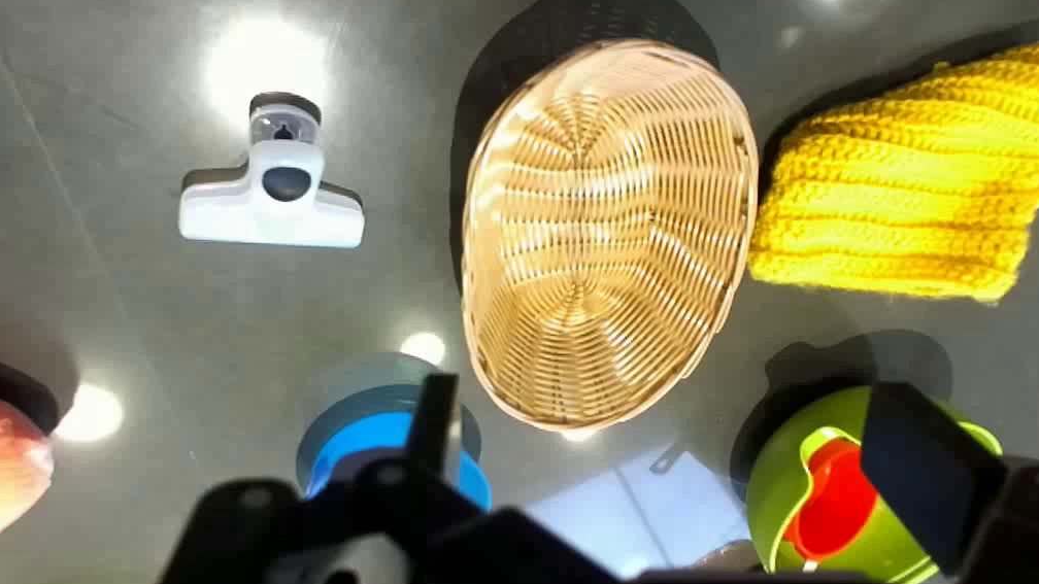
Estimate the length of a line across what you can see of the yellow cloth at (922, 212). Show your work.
Real span ≈ 13.7 cm
Opposite edges: (915, 297), (937, 62)
Apparent span = √((937 − 915)² + (297 − 62)²) = 236 px
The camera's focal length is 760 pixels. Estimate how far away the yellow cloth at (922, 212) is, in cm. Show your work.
Distance = focal length × real span / apparent span = 760 × 13.7 / 236 = 44.1 cm
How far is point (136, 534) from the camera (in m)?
0.475
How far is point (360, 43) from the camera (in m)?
0.355
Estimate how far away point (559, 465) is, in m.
0.546
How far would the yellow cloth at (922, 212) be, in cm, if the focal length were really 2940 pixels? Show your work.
Distance = focal length × real span / apparent span = 2940 × 13.7 / 236 = 170.7 cm
